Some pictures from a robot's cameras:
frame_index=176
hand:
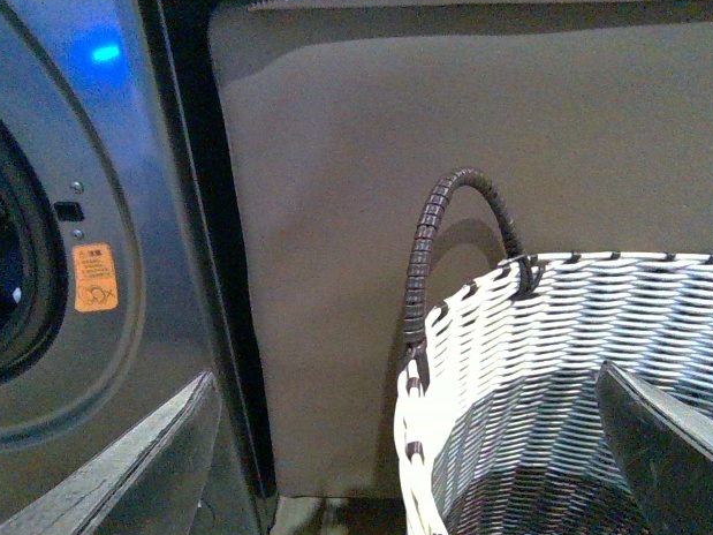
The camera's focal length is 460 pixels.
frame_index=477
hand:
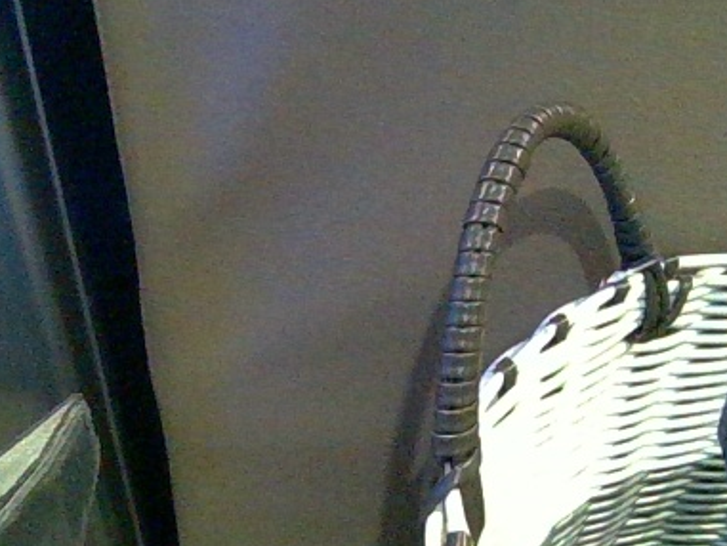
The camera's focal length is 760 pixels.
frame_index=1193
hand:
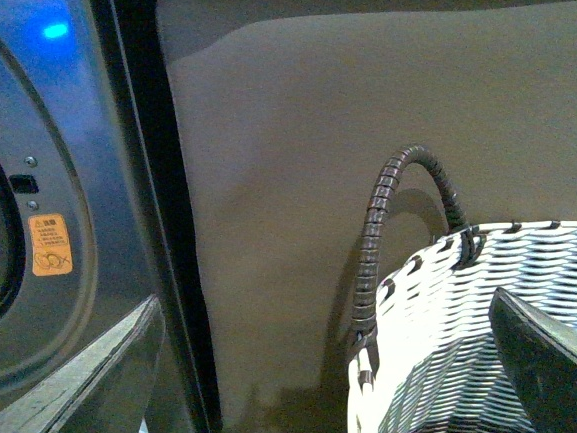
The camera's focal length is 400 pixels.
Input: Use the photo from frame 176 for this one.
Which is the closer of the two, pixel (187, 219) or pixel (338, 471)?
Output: Pixel (187, 219)
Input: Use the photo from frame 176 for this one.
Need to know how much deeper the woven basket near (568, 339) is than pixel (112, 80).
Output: 78 mm
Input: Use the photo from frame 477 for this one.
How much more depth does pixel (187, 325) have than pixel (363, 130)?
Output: 57 mm
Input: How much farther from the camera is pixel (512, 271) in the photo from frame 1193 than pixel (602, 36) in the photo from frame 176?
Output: 75 mm
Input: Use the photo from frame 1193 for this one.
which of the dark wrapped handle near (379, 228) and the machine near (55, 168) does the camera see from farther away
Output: The machine
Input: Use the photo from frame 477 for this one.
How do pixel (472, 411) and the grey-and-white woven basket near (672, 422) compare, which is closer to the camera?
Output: Pixel (472, 411)
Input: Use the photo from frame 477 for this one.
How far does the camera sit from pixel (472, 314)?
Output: 197 mm
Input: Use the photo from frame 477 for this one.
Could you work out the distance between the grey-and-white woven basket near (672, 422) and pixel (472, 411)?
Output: 184 mm
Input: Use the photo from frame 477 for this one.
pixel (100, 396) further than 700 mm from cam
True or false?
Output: False
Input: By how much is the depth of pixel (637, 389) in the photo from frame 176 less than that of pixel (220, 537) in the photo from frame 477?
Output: 336 mm
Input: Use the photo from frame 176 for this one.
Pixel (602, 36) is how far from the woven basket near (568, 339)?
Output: 196 mm
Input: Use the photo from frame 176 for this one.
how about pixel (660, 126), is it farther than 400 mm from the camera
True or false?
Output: False
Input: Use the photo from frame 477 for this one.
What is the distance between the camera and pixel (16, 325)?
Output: 316 mm
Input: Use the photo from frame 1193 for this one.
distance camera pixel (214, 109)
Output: 280 mm
